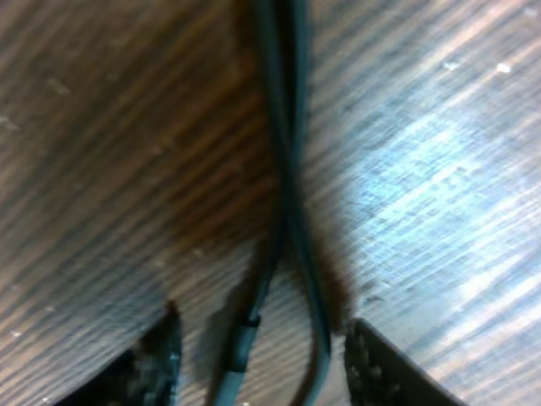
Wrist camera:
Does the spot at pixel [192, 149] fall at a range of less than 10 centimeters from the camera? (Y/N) Y.
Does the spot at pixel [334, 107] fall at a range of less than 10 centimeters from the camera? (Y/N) Y.
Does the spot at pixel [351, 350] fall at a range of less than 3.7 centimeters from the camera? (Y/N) N.
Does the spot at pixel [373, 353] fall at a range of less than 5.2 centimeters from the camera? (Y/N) N.
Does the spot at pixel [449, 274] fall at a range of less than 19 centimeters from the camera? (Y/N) Y.
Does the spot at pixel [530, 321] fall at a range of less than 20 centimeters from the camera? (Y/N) Y.
